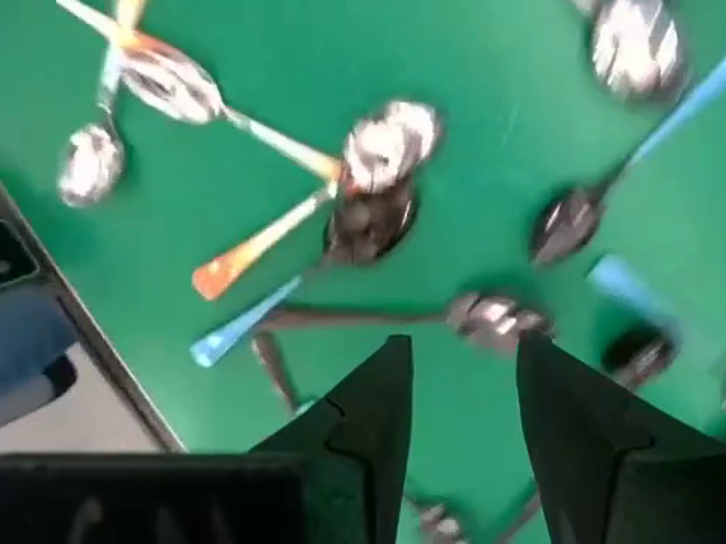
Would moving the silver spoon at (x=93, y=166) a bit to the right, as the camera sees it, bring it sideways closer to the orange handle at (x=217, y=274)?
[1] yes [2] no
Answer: [1] yes
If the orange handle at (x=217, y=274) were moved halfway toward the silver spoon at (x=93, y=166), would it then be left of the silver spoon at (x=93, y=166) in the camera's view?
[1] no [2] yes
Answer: [1] no
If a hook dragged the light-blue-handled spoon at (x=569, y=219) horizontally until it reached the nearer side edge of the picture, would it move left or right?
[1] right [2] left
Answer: [1] right
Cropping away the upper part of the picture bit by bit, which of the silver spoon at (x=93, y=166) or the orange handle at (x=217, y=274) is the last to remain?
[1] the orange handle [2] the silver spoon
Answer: [1] the orange handle
